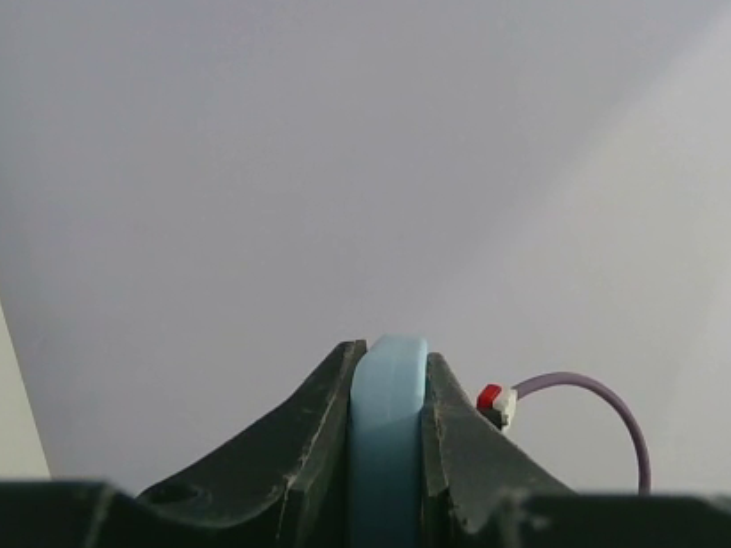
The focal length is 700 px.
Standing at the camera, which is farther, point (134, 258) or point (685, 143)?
point (685, 143)

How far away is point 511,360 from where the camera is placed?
844mm

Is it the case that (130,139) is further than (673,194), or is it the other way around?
(673,194)

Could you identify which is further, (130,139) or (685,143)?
(685,143)

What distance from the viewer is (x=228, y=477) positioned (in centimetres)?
8.1

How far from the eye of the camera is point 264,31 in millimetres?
775

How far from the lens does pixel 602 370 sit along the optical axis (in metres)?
0.86

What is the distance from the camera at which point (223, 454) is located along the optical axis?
0.294ft

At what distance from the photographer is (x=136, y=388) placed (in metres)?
0.80

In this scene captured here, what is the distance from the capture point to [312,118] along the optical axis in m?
0.79

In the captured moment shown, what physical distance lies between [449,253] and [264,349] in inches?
9.49

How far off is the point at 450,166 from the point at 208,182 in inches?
10.76

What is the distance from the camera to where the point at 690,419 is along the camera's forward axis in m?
0.88

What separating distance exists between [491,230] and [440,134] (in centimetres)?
12.8

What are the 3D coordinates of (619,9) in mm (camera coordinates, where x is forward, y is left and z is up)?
(810, -301, 313)

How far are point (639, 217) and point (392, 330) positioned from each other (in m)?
0.34

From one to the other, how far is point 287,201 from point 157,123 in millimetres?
161

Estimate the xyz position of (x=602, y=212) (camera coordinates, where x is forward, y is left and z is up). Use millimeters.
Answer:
(836, -289, 75)

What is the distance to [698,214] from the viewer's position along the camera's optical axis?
2.789 ft

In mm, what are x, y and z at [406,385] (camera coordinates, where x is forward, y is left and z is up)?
(119, -7, -19)

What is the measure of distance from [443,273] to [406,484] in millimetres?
721
